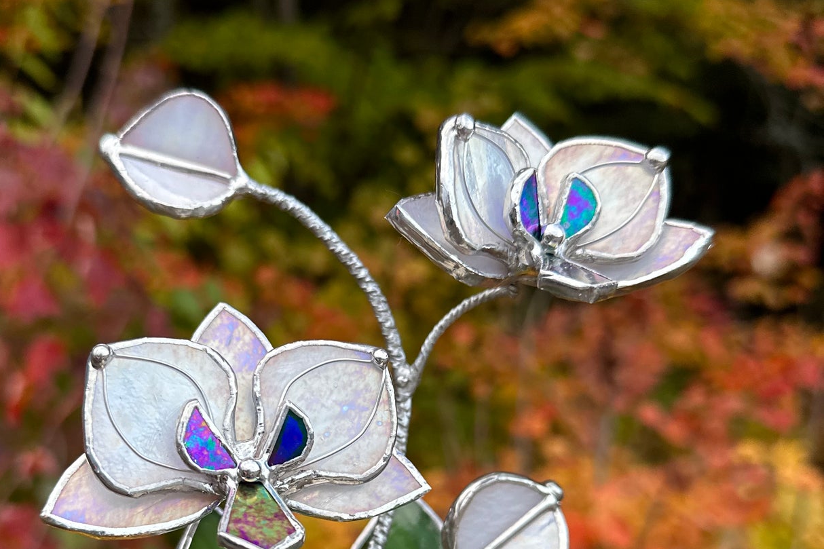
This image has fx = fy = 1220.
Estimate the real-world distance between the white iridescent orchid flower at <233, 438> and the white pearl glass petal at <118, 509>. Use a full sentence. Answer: Going straight from the white iridescent orchid flower at <233, 438> to the white pearl glass petal at <118, 509> covers 3.1 cm.
